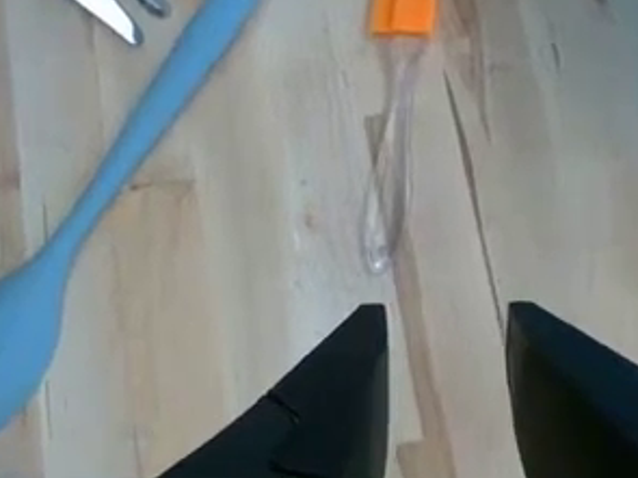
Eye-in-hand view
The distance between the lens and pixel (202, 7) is 361 millimeters.
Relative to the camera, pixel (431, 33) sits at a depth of 346 millimeters.
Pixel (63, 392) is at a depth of 349 millimeters.
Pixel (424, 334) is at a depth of 324 millimeters.
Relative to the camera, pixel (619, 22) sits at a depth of 331 millimeters.
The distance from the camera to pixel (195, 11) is 370 millimeters.
